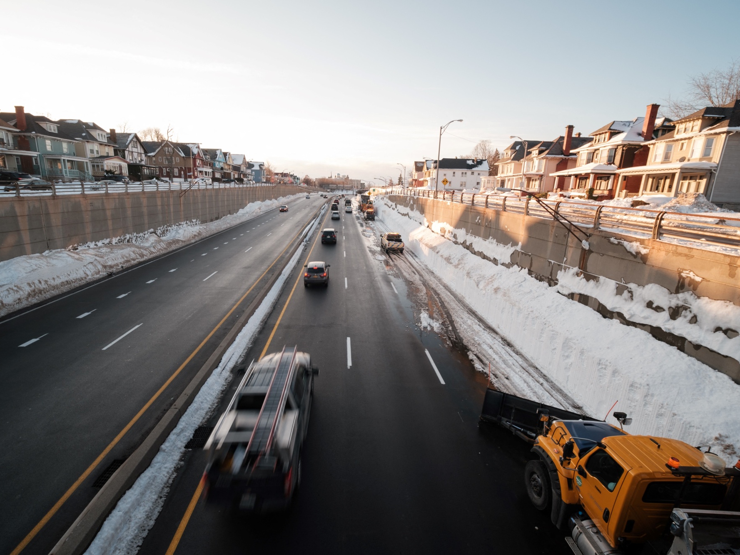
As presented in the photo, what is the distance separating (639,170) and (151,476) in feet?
155

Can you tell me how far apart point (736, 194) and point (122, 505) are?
4612cm

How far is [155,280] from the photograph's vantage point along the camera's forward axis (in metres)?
20.7

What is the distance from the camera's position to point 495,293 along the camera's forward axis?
17252mm

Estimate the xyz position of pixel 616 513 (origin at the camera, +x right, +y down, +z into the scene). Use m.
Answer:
(3.56, 3.41, 5.18)

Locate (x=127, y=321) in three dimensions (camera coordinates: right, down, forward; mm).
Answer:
(-10303, 1859, 14472)

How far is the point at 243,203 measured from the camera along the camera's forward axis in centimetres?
6169

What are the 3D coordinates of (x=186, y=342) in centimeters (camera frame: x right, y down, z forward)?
(-692, 243, 1292)

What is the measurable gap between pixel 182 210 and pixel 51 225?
18244mm

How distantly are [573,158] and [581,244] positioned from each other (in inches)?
1973

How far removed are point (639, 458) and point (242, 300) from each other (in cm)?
1638

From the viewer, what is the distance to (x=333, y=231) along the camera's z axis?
119 ft

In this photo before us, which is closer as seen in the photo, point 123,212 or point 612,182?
point 123,212

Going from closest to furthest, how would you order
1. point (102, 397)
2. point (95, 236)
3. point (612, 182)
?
point (102, 397)
point (95, 236)
point (612, 182)

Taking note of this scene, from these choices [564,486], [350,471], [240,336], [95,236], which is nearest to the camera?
[564,486]

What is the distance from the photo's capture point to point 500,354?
43.6ft

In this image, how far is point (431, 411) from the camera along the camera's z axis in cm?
982

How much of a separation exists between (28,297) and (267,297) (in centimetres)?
1114

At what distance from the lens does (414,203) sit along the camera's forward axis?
152 ft

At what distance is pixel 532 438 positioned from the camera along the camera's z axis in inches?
340

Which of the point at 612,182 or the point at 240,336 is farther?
the point at 612,182

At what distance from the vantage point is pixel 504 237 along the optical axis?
20.1 m

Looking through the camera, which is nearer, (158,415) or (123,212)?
(158,415)
